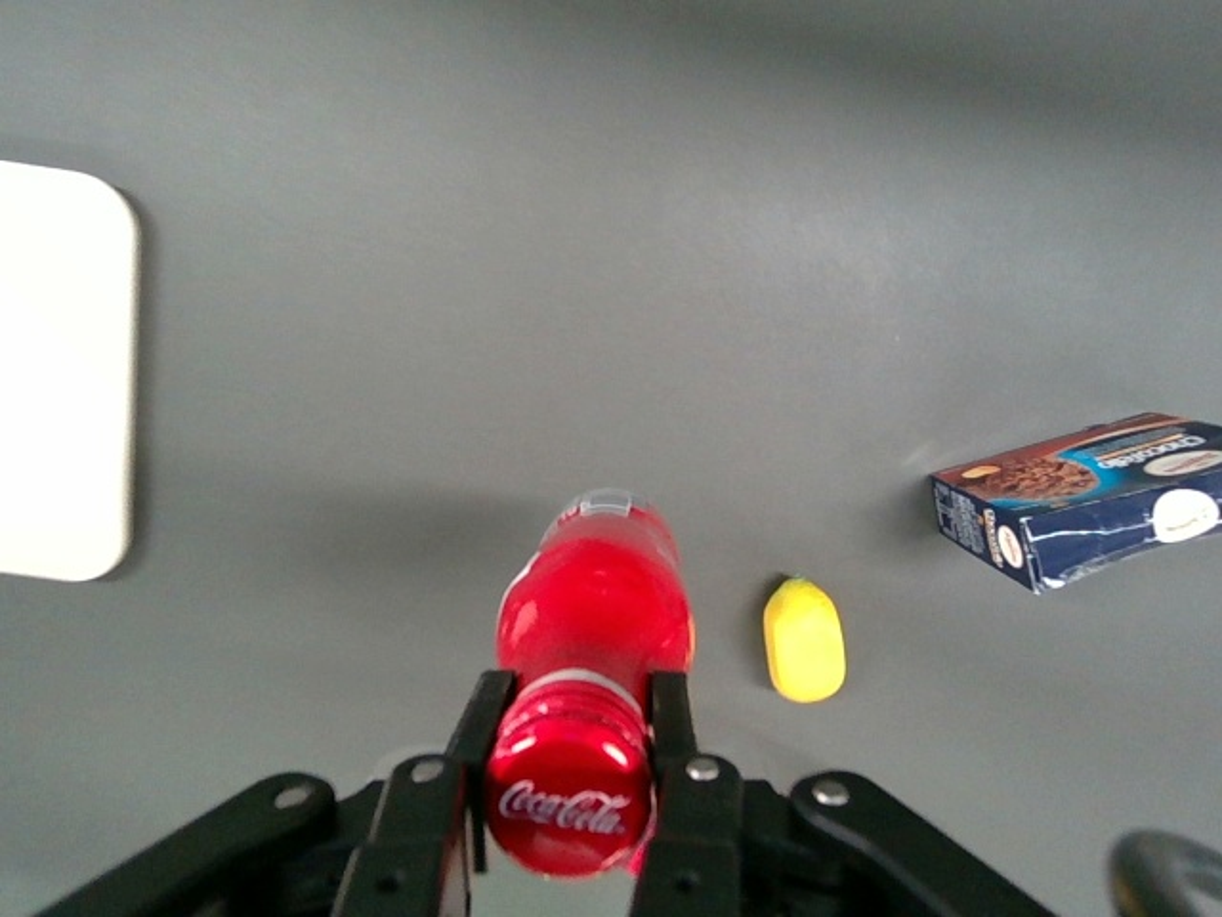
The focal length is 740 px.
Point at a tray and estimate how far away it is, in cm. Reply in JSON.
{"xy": [56, 362], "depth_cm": 48.1}
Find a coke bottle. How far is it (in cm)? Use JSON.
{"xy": [594, 608], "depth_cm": 16.4}
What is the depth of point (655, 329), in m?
0.478
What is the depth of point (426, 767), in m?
0.113
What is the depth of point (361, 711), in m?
0.523
